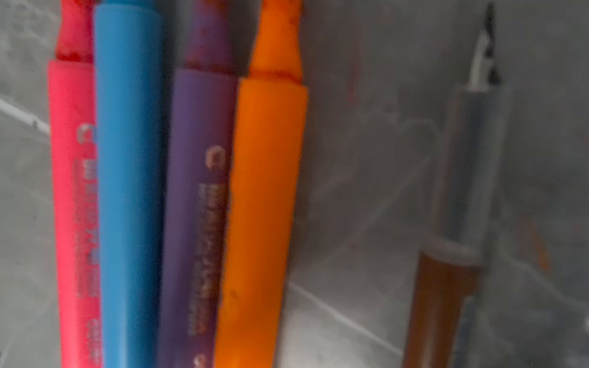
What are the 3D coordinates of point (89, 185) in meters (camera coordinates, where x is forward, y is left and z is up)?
(0.100, 0.053, -0.001)

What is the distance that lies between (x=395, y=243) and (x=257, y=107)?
0.04 meters

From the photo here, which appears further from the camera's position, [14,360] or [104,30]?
[14,360]

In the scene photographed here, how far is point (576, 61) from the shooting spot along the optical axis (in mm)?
79

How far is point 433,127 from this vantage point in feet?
0.29

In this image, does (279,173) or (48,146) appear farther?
(48,146)

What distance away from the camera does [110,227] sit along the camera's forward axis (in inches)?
3.81

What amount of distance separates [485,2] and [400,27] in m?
0.02

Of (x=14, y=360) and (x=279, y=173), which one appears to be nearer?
(x=279, y=173)

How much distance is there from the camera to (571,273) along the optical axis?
0.08 metres

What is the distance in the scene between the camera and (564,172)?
8.2 cm

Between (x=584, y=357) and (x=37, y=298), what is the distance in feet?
0.51

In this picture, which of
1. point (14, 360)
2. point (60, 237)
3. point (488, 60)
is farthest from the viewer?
point (14, 360)

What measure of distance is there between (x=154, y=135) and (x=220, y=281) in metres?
0.04

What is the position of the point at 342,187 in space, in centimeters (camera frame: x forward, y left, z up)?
(9.5, -1.1, -0.1)

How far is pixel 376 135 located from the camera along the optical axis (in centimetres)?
9.1

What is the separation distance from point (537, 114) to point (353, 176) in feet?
0.12

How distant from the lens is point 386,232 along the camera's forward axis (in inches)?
3.67

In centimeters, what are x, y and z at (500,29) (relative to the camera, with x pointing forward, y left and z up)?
(8.2, -3.9, 2.7)

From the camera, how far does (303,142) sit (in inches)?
3.77

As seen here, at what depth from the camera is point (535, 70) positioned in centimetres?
8.1

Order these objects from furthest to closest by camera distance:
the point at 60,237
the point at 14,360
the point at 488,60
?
the point at 14,360, the point at 60,237, the point at 488,60

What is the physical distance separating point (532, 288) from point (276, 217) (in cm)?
5.5
